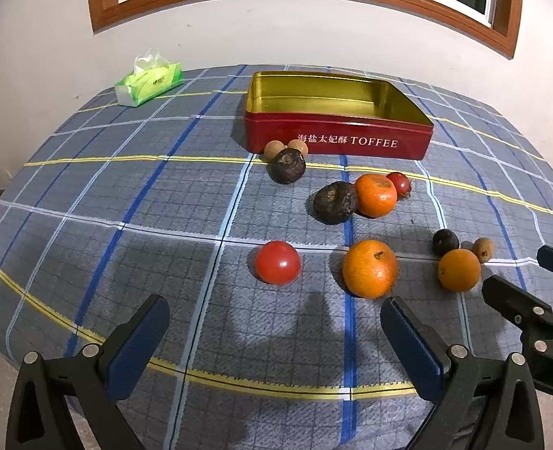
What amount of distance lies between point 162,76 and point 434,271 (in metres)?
0.562

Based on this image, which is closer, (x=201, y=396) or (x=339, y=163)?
(x=201, y=396)

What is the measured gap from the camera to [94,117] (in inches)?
16.10

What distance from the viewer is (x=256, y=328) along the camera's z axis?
0.515 ft

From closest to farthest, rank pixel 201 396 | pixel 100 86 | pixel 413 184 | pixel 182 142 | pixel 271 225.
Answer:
pixel 201 396 → pixel 271 225 → pixel 413 184 → pixel 182 142 → pixel 100 86

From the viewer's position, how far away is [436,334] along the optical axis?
0.232 feet

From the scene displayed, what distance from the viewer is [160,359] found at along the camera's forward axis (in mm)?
138

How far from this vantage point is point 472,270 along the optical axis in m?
0.149

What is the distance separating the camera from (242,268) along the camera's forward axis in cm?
18.6

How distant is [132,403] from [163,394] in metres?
0.026

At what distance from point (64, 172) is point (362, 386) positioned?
451 mm

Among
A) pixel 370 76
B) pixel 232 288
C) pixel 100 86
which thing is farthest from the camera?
pixel 100 86

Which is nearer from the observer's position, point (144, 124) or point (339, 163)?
point (339, 163)

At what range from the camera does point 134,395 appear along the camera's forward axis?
0.119 meters

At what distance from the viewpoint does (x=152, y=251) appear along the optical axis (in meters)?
0.195

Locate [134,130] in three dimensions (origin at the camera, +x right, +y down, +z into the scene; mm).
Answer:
(-231, -154, 340)

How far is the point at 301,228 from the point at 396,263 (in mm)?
84

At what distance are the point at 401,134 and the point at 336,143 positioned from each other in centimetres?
8.2

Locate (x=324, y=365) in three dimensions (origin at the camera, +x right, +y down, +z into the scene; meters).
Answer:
(0.030, 0.089, 0.139)

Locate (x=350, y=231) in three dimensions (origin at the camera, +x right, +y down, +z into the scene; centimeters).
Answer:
(6.3, 0.6, 20.7)

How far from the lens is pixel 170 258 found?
191 mm

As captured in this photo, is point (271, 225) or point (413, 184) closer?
point (271, 225)

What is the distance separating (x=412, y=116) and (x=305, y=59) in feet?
1.626
